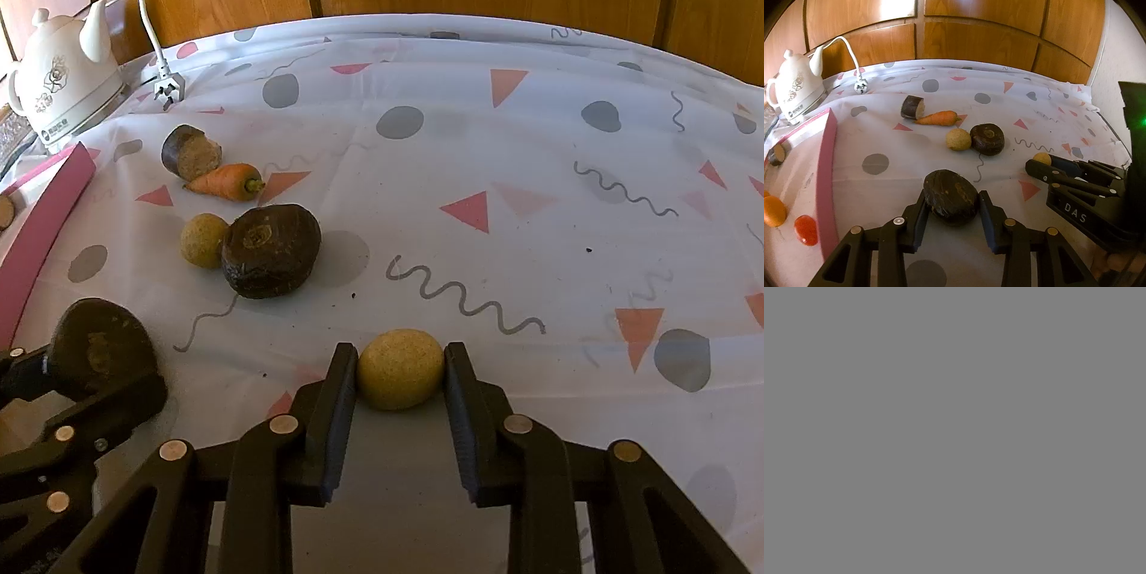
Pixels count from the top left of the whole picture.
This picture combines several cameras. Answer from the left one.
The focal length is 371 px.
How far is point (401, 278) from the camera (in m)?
0.150
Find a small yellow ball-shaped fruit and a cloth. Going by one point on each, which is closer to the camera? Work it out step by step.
Small yellow ball-shaped fruit: pixel (401, 367), depth ~ 10.7 cm
Cloth: pixel (587, 195), depth ~ 17.5 cm
Depths: 10.7 < 17.5
Closer to the camera: small yellow ball-shaped fruit
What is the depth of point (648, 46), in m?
0.290
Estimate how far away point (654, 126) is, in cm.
20.6
